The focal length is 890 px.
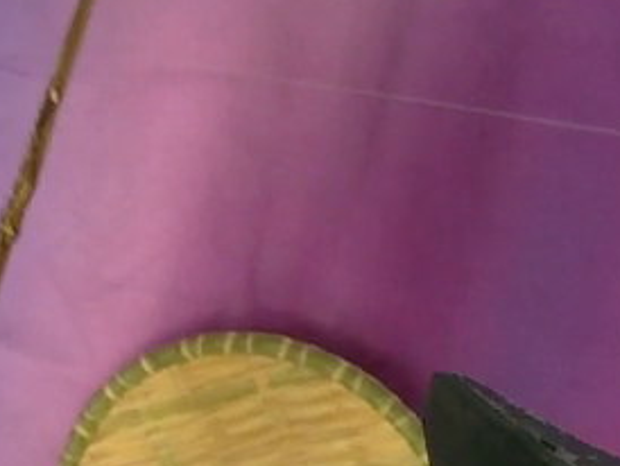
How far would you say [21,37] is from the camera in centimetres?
38.5

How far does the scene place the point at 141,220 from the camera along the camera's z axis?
0.368 m

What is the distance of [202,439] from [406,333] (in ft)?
0.304

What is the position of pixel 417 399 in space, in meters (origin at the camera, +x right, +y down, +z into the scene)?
(0.039, 0.062, 0.337)

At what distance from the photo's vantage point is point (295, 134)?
348mm

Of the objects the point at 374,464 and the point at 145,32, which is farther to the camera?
the point at 145,32

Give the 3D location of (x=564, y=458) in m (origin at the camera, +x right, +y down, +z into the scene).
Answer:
(0.030, 0.027, 0.111)

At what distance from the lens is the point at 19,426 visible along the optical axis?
38.8cm

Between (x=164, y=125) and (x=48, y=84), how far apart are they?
59 millimetres

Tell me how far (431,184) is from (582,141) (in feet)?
0.172

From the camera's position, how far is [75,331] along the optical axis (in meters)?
0.378

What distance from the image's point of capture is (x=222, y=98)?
1.169ft

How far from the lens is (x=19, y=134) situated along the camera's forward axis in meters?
0.386

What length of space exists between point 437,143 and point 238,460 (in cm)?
14.5

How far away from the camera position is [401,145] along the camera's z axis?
1.104 ft

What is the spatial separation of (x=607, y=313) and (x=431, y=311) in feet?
0.194

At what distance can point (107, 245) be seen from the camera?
0.373 metres

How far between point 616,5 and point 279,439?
19.5 centimetres

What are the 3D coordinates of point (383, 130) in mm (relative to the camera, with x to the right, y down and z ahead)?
(26, -38, 338)

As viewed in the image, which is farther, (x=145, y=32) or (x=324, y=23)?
(x=145, y=32)
